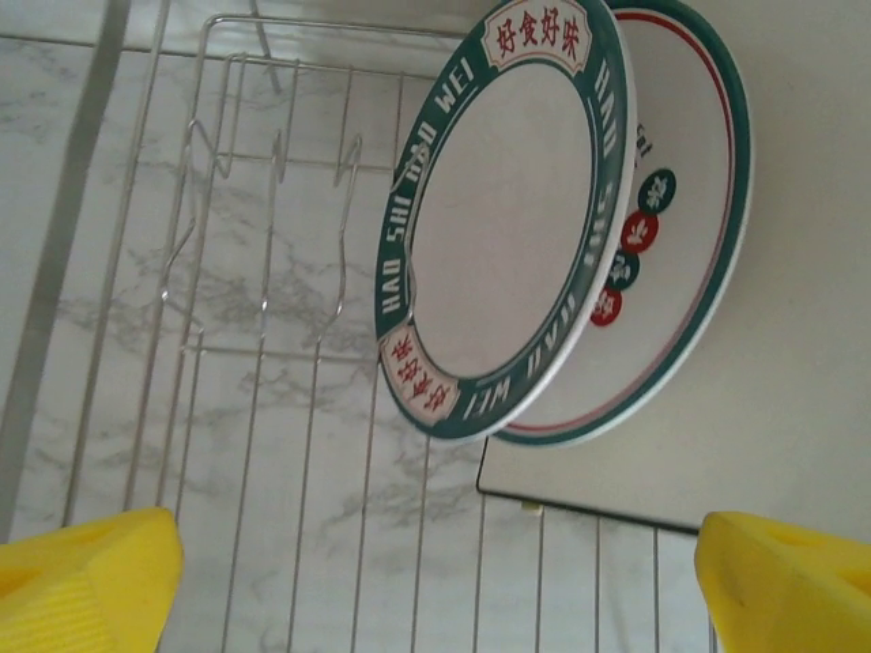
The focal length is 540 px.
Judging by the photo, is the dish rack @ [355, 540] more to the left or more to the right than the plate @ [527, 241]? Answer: left
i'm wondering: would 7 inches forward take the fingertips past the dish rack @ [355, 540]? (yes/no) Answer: Yes.
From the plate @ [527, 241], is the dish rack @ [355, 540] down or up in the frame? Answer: down
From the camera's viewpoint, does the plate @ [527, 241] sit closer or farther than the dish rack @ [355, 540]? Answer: closer
